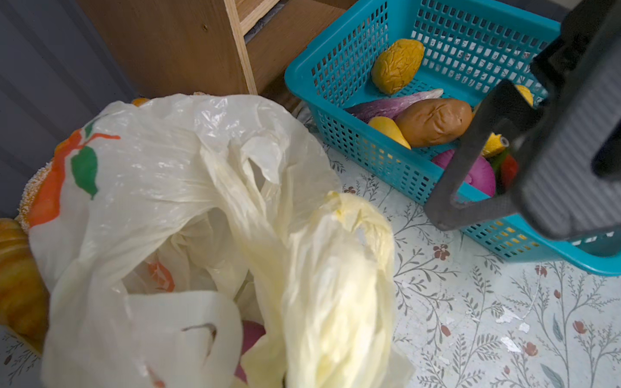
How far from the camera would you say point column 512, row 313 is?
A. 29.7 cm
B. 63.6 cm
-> A.
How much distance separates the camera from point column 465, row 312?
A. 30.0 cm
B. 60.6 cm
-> A.
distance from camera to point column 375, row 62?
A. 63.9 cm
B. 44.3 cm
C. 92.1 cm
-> B.
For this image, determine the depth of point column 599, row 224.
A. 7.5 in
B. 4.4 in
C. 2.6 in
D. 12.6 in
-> C.
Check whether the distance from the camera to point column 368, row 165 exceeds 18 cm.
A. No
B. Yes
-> B.
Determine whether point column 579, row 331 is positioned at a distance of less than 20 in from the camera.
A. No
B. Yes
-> B.
